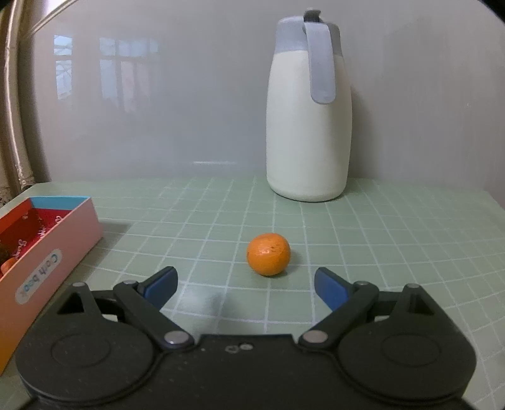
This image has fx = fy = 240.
The displacement taking the orange fruit seen at (269, 252) to the box seen at (50, 232), expressed in the camera's left/right, up/down and forward/back, is 0.212 meters left, 0.013 meters up and 0.015 meters back.
In this picture, the box seen at (50, 232) is positioned, with respect to the white thermos jug, to the left.
In distance from the camera, the white thermos jug compared with the box seen at (50, 232) is farther.
the on-screen vertical direction for getting the orange fruit seen at (269, 252) to the white thermos jug is up
